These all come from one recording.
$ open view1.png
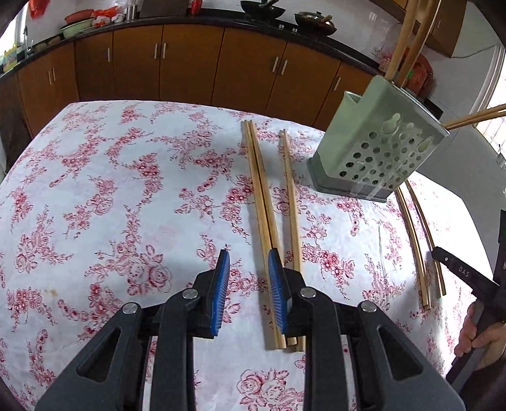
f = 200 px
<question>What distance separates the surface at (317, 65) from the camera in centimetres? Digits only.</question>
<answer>100.9</answer>
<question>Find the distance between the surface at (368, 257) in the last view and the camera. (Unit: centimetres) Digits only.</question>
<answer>18.0</answer>
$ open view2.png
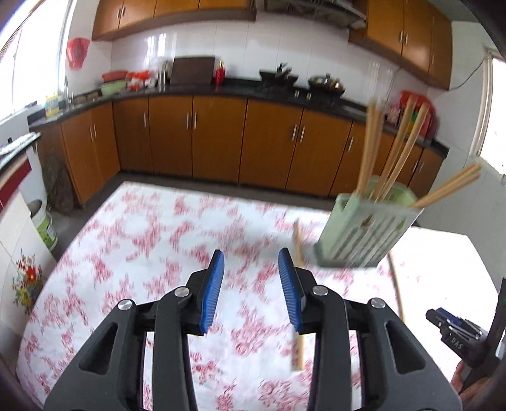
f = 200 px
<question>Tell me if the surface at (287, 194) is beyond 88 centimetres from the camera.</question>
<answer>yes</answer>
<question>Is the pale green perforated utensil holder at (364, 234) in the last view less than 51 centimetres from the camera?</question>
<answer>yes</answer>
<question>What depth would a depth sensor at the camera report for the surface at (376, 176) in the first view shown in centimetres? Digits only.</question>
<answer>20.5</answer>
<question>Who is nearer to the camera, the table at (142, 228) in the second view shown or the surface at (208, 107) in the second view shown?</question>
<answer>table at (142, 228) in the second view shown</answer>
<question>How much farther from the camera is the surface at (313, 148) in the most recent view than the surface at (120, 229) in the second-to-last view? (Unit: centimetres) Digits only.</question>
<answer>119.9</answer>
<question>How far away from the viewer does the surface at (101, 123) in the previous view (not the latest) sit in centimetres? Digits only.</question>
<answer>20.5</answer>
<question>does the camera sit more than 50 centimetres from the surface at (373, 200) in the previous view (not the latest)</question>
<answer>no</answer>
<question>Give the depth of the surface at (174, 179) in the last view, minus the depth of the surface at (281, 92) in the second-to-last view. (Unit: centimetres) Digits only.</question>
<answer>40.2</answer>
